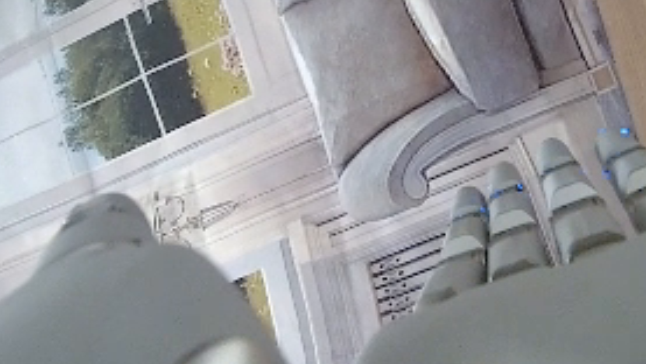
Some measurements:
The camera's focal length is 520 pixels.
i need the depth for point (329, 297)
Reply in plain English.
The camera is 0.601 m from point (329, 297).
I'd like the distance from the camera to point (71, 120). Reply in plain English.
0.756 m from the camera.
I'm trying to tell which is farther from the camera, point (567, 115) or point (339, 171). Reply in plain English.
Point (339, 171) lies farther out.
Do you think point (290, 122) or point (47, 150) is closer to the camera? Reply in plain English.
Point (290, 122) is nearer the lens.
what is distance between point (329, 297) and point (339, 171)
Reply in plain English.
~0.131 m
